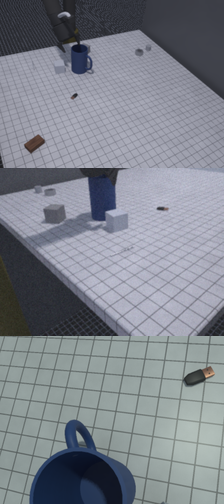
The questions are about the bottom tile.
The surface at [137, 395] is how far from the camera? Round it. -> ~27 cm
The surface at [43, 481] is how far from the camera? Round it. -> ~16 cm
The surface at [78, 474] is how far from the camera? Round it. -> ~23 cm
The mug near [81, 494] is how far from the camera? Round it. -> ~24 cm
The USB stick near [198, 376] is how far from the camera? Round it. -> ~26 cm
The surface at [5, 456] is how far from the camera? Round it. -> ~28 cm
